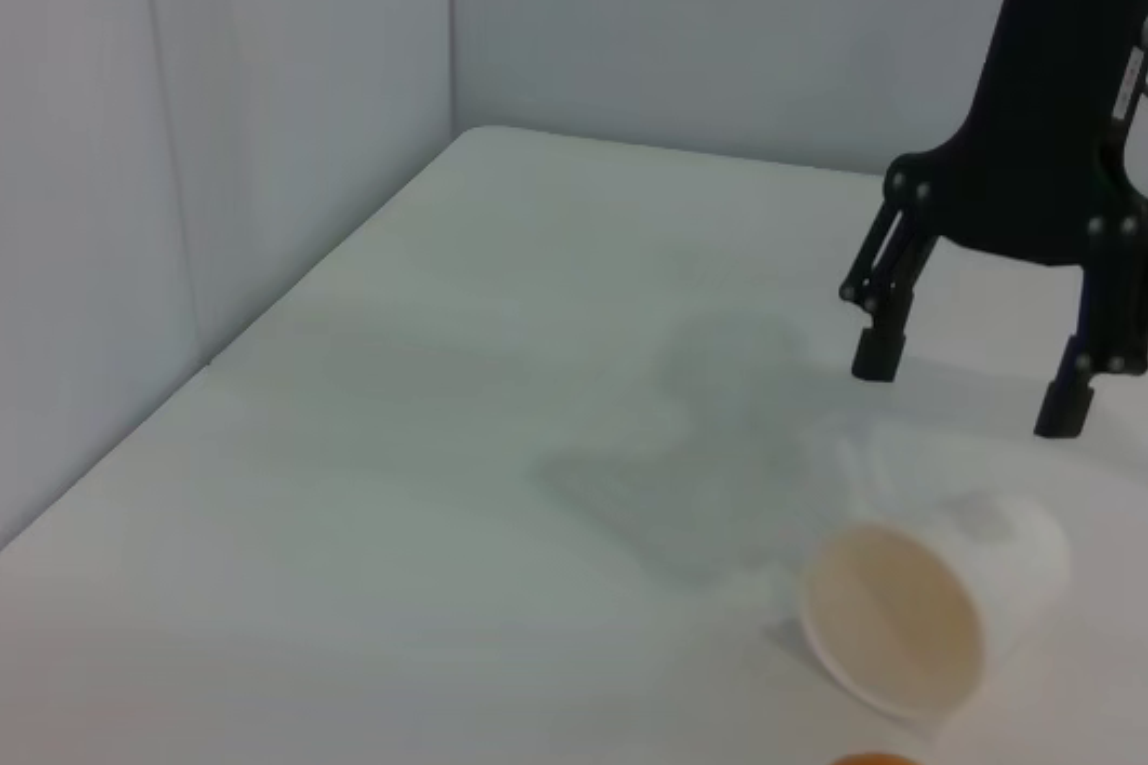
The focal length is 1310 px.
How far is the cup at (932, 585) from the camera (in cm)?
45.5
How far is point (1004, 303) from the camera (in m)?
0.752
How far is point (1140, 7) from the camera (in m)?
0.401
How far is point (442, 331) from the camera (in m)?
0.717
